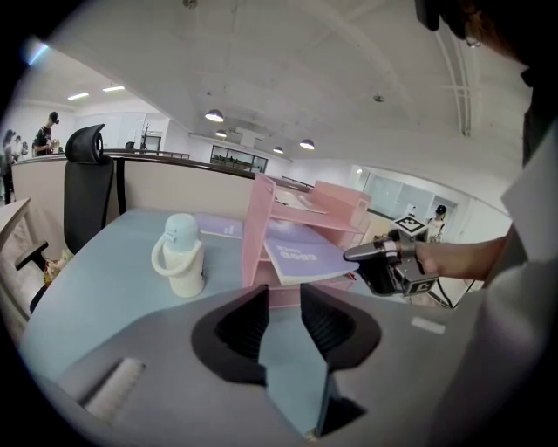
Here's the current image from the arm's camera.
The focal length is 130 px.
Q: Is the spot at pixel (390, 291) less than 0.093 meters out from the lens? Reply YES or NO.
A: NO
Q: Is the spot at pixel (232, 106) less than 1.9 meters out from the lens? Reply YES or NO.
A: NO
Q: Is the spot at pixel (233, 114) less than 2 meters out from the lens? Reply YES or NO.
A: NO
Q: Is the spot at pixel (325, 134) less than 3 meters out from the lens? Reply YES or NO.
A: NO
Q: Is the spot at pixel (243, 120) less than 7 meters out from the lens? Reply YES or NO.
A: YES
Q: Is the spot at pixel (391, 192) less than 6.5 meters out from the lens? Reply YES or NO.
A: YES
